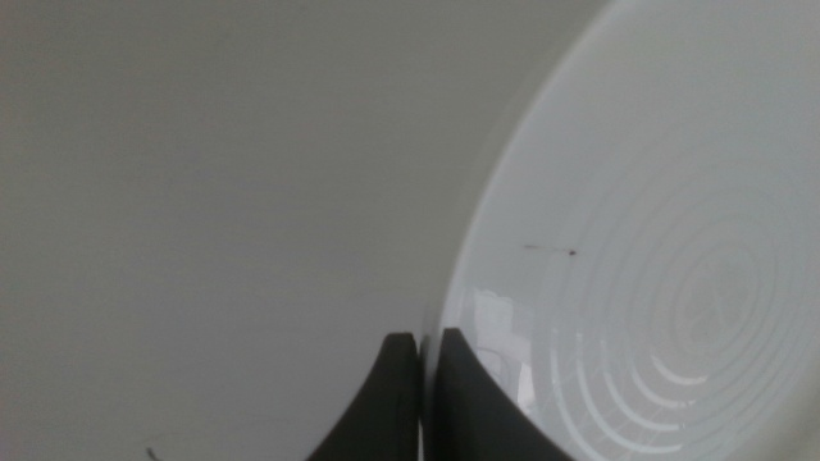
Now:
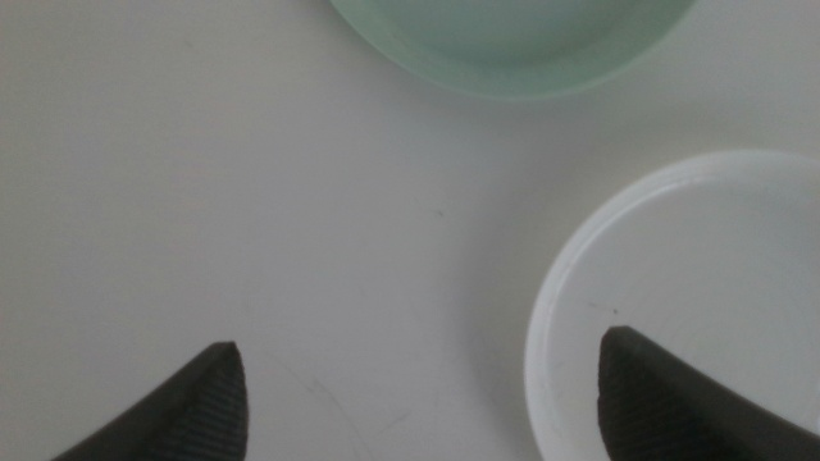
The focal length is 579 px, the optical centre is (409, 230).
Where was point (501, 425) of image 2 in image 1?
out of view
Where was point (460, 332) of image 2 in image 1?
out of view
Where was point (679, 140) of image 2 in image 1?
out of view
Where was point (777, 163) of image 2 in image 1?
out of view
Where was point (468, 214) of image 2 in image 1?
out of view
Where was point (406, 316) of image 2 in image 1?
out of view
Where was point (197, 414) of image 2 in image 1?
on the gripper
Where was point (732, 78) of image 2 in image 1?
out of view
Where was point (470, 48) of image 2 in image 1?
out of view
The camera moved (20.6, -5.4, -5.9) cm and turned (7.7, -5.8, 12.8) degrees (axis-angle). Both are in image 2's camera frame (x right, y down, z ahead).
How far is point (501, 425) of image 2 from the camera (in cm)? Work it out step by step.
In image 1: out of view, so can't triangulate
Estimated depth ≈ 26.3 cm
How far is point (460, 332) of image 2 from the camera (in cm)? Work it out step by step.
In image 1: out of view, so can't triangulate
Estimated depth ≈ 26.0 cm
